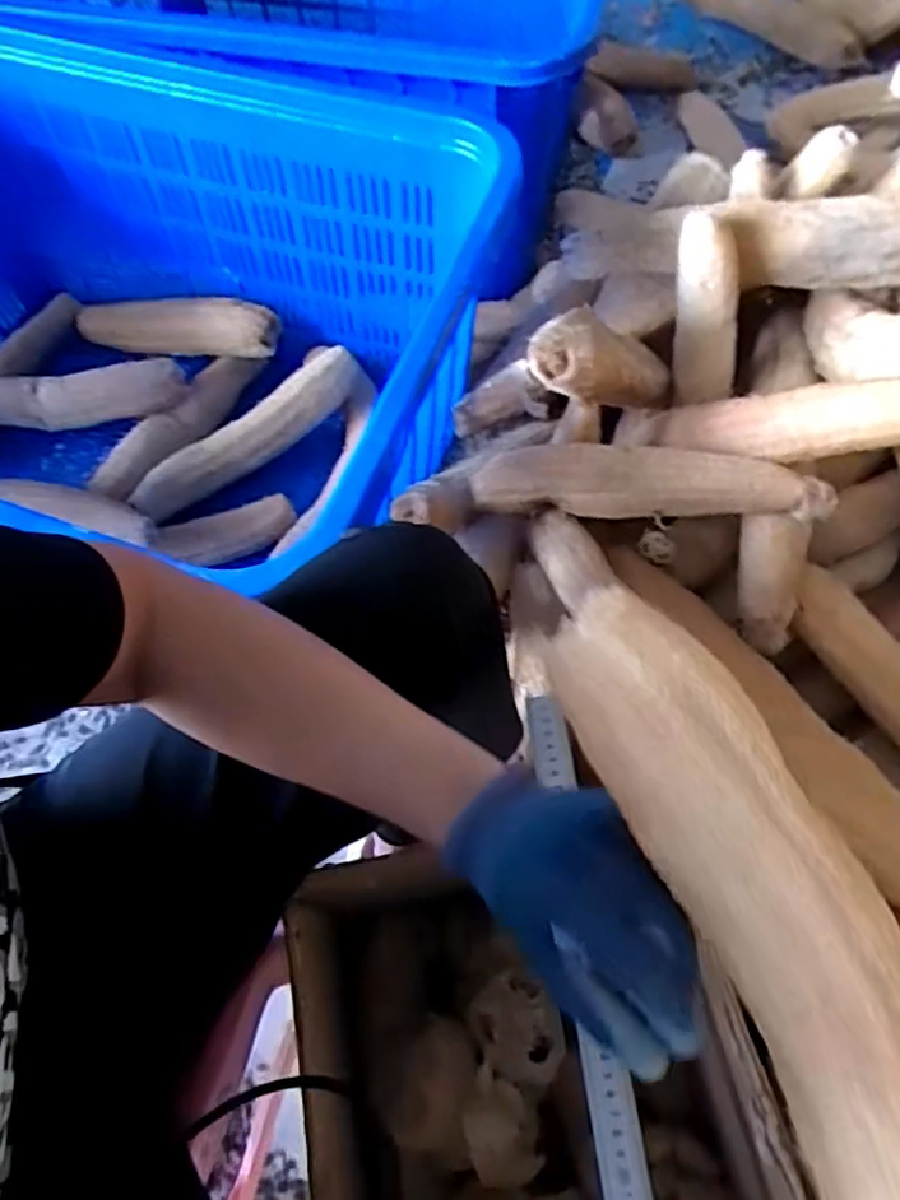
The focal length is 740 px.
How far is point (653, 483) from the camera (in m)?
0.724
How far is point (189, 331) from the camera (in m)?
1.030
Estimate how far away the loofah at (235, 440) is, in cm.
96.3
